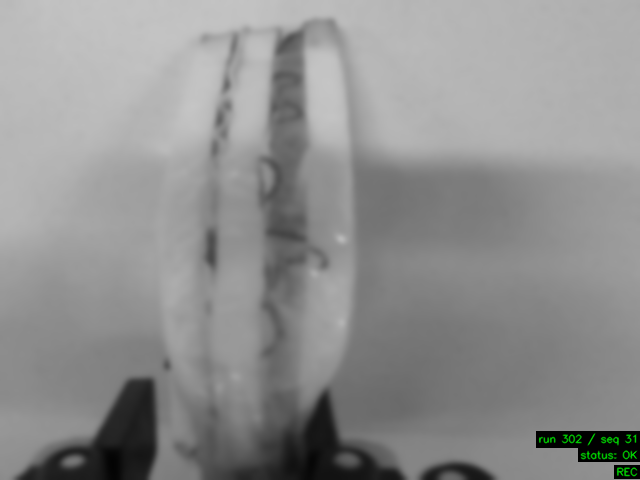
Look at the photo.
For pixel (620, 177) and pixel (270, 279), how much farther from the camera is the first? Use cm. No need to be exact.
9 cm
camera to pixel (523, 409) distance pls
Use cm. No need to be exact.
25 cm
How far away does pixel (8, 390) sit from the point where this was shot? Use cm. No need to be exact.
23 cm
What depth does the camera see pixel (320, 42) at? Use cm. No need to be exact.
18 cm
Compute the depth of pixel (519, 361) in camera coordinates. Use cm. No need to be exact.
24 cm
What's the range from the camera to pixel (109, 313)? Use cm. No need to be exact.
23 cm
